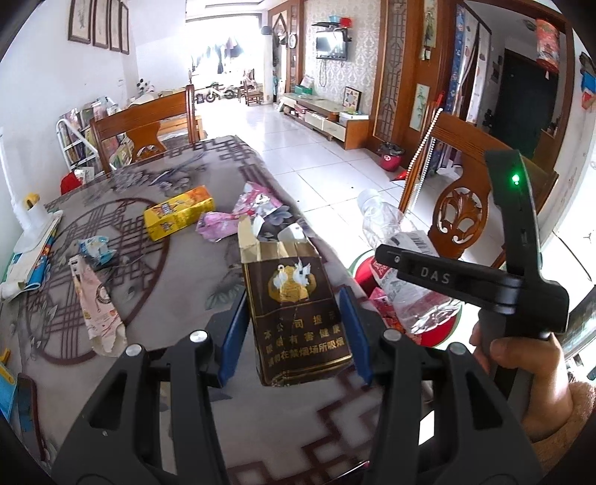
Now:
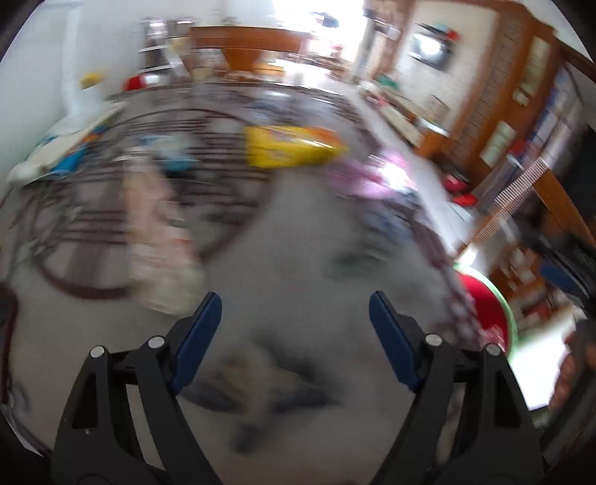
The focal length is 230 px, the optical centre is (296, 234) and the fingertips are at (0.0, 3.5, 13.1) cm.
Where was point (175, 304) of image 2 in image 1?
[118, 350]
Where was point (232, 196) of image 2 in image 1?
[144, 269]
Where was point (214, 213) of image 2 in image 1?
[133, 285]
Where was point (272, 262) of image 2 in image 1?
[170, 308]
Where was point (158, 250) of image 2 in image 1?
[104, 320]
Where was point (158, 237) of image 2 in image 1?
[103, 312]
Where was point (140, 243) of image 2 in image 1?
[90, 319]
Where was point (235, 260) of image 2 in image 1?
[149, 314]
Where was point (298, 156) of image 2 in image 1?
[181, 220]
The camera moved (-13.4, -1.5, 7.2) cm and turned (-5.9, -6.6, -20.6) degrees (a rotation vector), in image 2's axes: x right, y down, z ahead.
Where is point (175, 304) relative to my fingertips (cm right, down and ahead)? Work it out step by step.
Match in image 1: (118, 350)
Lens distortion: too large to triangulate
Estimated depth ≈ 16.0 cm
Right of the camera ≈ -9.7 cm
Down from the camera ≈ 5.7 cm
Offset = (right, down, depth) - fingertips = (-9.7, 5.7, 16.0) - (0.0, 3.5, 13.1) = (-9.7, 2.2, 2.9) cm
Between the fingers? no
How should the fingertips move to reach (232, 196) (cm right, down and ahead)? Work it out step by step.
Match in image 1: (144, 269)
Lens distortion: too large to triangulate
Estimated depth ≈ 26.1 cm
Right of the camera ≈ -7.5 cm
Down from the camera ≈ -4.4 cm
Offset = (right, down, depth) - fingertips = (-7.5, -4.4, 26.1) - (0.0, 3.5, 13.1) = (-7.5, -7.9, 13.0) cm
Between the fingers? no
